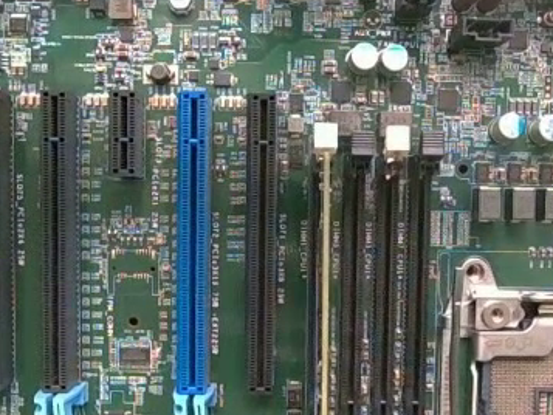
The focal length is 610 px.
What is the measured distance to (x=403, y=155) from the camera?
0.175 metres

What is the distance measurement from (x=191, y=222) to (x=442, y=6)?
0.337ft

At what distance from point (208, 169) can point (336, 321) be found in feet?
0.202

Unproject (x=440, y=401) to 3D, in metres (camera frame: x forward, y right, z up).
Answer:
(0.189, 0.052, -0.062)

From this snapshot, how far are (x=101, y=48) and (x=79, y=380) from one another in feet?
0.339

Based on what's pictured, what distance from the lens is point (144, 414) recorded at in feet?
0.626

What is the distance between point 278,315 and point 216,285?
0.022m

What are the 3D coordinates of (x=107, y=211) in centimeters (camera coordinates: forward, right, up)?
(19.1, -5.2, -0.1)

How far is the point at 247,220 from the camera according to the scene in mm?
185

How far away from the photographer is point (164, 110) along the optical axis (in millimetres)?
192

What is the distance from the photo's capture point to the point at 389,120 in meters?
0.187

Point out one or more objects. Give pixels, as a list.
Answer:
- ram (326, 325)

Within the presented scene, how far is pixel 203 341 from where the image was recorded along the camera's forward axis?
0.183 m

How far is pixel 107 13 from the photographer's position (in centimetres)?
19.2

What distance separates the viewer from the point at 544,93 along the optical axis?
0.630 ft
